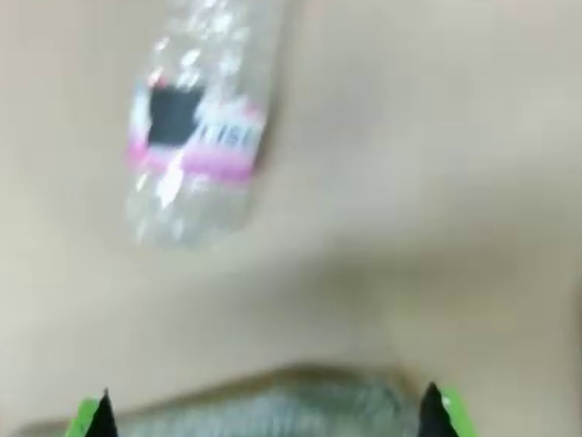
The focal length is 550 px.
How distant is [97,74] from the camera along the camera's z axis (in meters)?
0.278

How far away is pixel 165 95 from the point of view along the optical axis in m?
0.211

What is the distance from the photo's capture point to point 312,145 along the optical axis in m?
0.254

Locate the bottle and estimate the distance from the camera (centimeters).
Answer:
[202, 97], 21.0 centimeters

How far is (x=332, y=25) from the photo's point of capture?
0.244 metres

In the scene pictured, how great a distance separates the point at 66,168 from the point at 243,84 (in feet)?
0.416

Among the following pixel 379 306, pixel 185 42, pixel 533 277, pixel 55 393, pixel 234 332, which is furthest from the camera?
pixel 55 393

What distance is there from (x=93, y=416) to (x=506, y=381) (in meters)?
0.194

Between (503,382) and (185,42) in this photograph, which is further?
(503,382)

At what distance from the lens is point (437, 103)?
9.33 inches

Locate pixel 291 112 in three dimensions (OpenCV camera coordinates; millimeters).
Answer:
(1, -49, 255)

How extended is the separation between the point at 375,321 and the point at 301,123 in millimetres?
97

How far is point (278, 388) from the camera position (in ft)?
0.870

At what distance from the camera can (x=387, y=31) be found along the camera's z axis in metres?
0.238

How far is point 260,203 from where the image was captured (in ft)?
0.868

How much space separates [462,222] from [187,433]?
0.159 m

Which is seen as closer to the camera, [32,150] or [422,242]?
[422,242]

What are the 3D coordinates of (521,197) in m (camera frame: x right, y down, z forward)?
(0.101, -0.010, 0.232)
